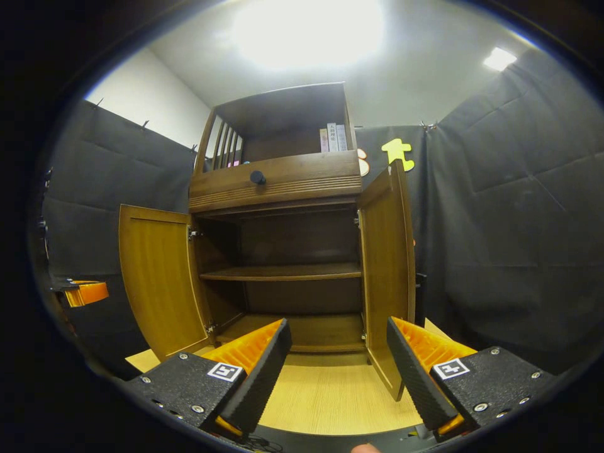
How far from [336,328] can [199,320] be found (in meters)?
0.488

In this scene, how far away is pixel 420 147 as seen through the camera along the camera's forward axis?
3.634ft

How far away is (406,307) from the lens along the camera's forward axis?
221 millimetres

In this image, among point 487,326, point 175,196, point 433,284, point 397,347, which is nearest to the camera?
point 397,347

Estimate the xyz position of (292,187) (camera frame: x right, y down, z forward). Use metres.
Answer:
(-0.028, -0.117, 0.534)

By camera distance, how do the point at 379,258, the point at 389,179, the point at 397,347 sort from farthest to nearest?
1. the point at 379,258
2. the point at 389,179
3. the point at 397,347

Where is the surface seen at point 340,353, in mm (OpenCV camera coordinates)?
(113, 515, 578)

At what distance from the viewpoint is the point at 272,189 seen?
544 mm

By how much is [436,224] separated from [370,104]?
116.4 centimetres

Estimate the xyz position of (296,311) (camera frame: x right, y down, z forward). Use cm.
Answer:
(-3.8, 44.1, 85.4)

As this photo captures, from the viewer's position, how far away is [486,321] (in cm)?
46.9

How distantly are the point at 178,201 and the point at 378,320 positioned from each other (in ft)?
4.815

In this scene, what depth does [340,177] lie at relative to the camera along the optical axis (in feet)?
1.698

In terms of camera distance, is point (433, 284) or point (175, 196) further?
point (175, 196)

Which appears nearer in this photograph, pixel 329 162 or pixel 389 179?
pixel 389 179

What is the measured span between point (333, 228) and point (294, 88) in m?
0.676

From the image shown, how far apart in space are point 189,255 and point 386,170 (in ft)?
1.946

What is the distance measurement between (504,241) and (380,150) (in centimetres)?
101.6

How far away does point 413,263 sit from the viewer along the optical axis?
0.219 metres

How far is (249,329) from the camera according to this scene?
0.657 m

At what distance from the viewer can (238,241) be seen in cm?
89.1

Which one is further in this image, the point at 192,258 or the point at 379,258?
the point at 192,258

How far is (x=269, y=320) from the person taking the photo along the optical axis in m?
0.762
